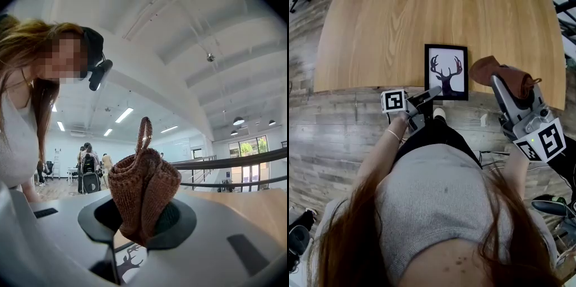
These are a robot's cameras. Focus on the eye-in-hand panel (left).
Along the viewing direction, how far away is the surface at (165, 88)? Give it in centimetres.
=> 156.4
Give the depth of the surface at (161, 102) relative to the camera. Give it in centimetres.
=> 158.5
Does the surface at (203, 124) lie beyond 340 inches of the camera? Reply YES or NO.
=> NO
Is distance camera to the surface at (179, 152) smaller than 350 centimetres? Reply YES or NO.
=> NO
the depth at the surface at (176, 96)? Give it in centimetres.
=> 185.6
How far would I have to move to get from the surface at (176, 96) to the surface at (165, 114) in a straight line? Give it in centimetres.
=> 304.9
